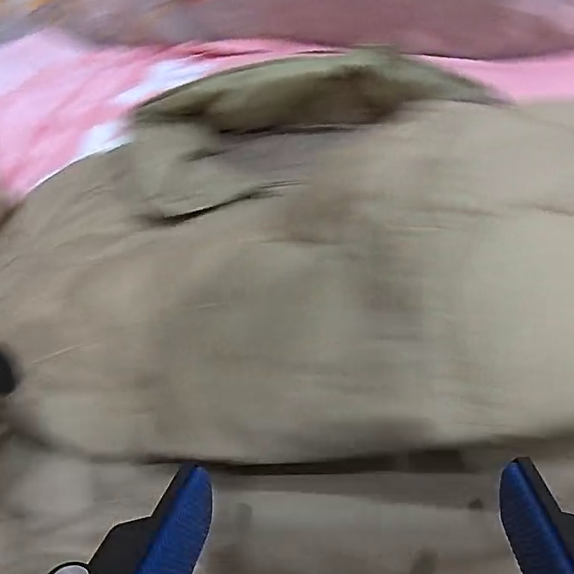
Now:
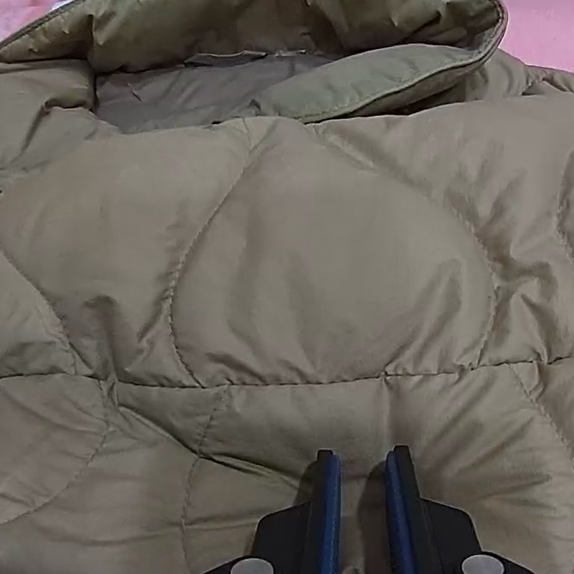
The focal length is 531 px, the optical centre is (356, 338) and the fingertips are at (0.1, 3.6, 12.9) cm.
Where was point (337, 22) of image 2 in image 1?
[395, 107]
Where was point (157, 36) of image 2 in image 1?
[267, 110]
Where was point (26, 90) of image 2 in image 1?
[168, 141]
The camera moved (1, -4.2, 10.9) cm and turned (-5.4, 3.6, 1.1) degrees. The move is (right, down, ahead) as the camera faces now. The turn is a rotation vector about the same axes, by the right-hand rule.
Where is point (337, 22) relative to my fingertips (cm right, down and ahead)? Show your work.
Same point in image 1: (395, 107)
Lens distortion: too large to triangulate
Depth: about 22.2 cm
Right of the camera: about -1.0 cm
Down from the camera: about -15.1 cm
From the fingertips = (right, down, depth) - fingertips = (-1.0, -15.1, 22.2) - (0.1, 3.6, 12.9) = (-1.1, -18.7, 9.3) cm
Between the fingers? no
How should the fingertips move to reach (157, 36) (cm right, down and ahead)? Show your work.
Same point in image 1: (267, 110)
Lens distortion: too large to triangulate
Depth: about 23.2 cm
Right of the camera: about -10.5 cm
Down from the camera: about -15.9 cm
From the fingertips = (right, down, depth) - fingertips = (-10.5, -15.9, 23.2) - (0.1, 3.6, 12.9) = (-10.6, -19.5, 10.3) cm
Between the fingers? no
